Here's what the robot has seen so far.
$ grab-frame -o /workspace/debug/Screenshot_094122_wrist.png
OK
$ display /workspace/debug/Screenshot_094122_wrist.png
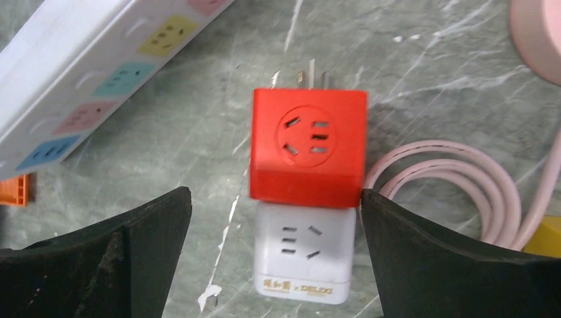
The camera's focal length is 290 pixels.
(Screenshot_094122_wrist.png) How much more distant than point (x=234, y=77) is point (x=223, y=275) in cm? Depth difference is 3.3 cm.
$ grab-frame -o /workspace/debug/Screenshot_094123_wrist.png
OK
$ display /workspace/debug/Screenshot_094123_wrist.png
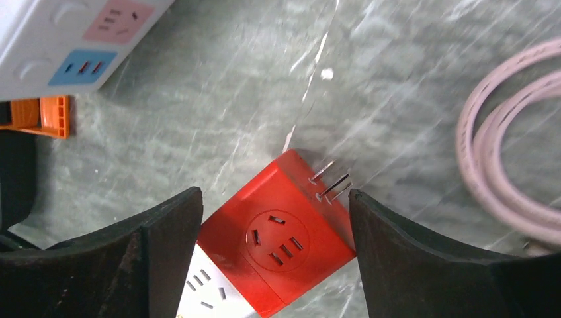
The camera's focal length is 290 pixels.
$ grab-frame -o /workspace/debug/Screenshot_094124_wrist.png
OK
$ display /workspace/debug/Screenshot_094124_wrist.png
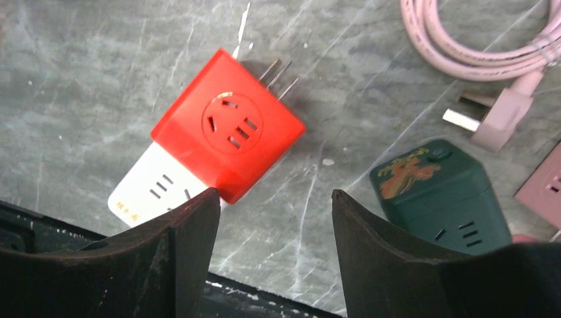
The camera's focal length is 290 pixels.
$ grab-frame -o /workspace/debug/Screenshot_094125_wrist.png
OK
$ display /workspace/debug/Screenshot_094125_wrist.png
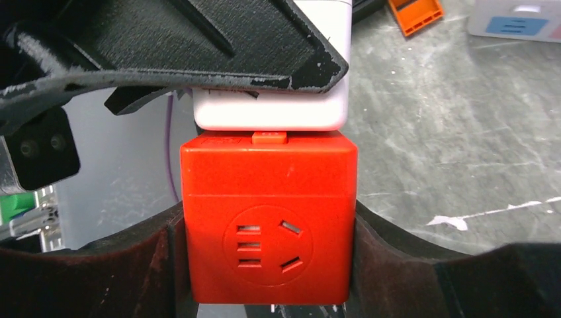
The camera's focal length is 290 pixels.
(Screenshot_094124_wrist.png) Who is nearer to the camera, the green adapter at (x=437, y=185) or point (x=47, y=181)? The green adapter at (x=437, y=185), it seems.
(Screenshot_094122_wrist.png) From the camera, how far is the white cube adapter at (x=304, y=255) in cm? Estimated at 15.9 cm.
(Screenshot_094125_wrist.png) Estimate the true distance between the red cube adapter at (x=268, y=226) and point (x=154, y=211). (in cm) approx 38.3 cm
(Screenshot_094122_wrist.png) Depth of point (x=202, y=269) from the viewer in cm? 24.2 cm or so.
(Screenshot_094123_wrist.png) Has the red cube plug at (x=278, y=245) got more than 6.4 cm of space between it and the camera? Yes.
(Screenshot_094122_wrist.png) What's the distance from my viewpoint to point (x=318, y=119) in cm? Depth: 14.4 cm.
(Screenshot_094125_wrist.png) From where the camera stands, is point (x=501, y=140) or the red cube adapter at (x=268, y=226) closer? That would be the red cube adapter at (x=268, y=226).
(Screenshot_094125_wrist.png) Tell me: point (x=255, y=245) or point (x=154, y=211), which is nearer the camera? It's point (x=255, y=245).
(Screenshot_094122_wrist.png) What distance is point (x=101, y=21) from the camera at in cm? Depth: 13.2 cm.
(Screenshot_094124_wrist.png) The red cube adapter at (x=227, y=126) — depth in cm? 14.4 cm, roughly.
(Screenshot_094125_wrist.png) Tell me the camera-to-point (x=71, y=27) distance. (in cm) That's 8.4 cm.
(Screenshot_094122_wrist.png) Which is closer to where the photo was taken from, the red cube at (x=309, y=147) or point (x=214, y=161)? The red cube at (x=309, y=147) is in front.
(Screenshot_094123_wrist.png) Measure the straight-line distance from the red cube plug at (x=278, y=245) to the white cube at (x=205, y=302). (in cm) Close to 14.9 cm.
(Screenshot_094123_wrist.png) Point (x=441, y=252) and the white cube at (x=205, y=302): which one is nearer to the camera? Point (x=441, y=252) is in front.
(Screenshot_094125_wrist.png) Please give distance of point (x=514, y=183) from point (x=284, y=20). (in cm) Straight line: 25.6 cm.
